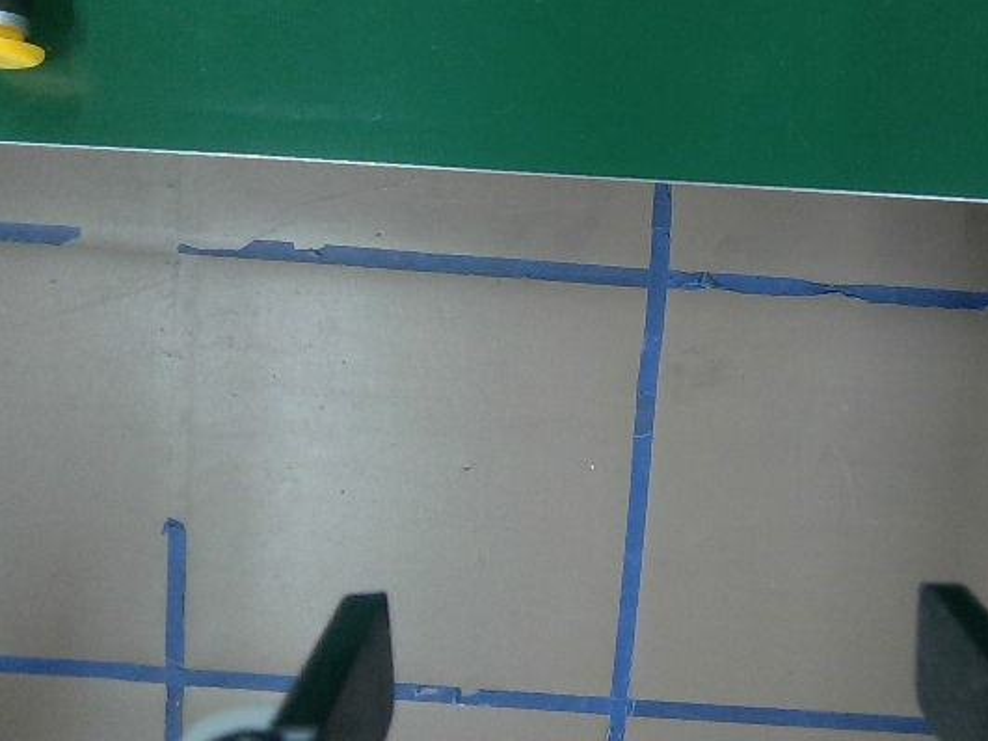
Input: How far would the fingers have to move in a straight line to touch the yellow-capped button @ (8,51)? Reply in plain English.
Output: About 348 mm straight-line.
